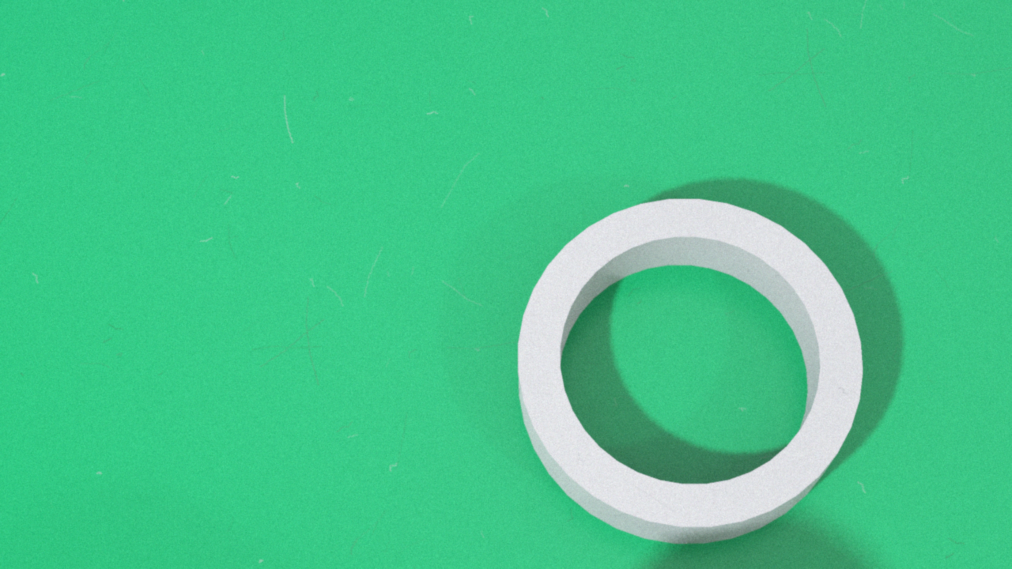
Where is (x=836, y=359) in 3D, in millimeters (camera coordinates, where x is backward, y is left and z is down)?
(-495, -96, 22)

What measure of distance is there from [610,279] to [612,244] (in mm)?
19

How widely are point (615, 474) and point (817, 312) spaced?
0.078 m

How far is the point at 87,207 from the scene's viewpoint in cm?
54.2

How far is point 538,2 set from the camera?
56.4 cm

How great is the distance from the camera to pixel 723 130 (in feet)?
1.796

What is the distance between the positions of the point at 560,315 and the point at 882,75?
14.2 cm

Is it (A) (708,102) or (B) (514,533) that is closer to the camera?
(B) (514,533)

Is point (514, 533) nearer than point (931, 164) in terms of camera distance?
Yes

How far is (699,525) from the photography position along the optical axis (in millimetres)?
479

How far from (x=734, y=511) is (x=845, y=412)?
0.145 feet

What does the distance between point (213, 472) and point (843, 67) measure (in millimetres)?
240

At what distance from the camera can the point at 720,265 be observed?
526 millimetres

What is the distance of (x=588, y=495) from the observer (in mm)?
487

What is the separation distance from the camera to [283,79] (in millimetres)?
556

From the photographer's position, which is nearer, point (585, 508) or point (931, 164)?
point (585, 508)

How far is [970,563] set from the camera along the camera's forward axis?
498mm

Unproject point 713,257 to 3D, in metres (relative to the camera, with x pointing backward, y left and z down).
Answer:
(-0.522, -0.064, -0.008)

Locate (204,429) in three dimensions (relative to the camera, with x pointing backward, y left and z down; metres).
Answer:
(-0.516, 0.092, 0.044)

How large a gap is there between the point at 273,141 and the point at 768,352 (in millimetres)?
172

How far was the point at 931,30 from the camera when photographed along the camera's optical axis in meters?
0.558
